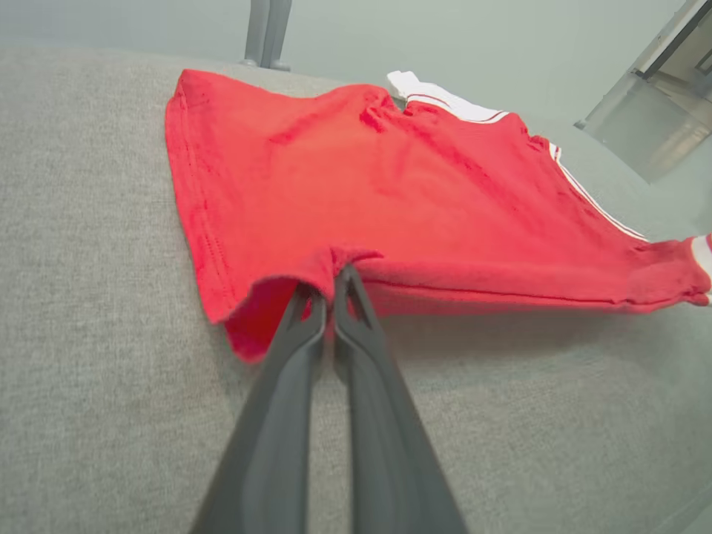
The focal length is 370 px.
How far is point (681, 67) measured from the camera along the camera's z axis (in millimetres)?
3587

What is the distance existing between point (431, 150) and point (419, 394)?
0.786 feet

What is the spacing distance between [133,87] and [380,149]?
210 millimetres

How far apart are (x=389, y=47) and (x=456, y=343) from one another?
2.331 ft

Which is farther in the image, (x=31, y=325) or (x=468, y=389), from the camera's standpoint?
(x=468, y=389)

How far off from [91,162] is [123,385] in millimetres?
143

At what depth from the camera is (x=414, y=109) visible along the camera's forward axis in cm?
38.9

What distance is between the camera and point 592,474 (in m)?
0.23

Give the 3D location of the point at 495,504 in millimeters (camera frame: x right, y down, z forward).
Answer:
(70, 120, 190)

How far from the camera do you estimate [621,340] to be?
0.29m

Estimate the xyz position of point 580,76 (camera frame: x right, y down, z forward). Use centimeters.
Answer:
(59.3, -50.7, 98.4)

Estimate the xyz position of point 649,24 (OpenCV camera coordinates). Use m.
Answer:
(0.735, -0.608, 0.918)

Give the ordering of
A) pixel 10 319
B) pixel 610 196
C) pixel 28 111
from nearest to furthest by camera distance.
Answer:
pixel 10 319 → pixel 28 111 → pixel 610 196

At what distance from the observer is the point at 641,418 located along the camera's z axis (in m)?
0.26

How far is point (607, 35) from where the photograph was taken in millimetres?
907

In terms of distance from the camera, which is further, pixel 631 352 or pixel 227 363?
pixel 631 352

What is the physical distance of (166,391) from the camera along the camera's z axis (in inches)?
5.95

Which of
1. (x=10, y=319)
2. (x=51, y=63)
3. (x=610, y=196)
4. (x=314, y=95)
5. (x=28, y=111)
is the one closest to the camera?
(x=10, y=319)

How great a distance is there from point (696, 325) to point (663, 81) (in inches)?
182.66

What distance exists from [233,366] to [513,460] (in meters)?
0.16

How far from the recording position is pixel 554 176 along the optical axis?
0.41 meters

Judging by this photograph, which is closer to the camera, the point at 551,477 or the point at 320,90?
the point at 551,477

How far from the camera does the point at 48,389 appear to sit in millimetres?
134
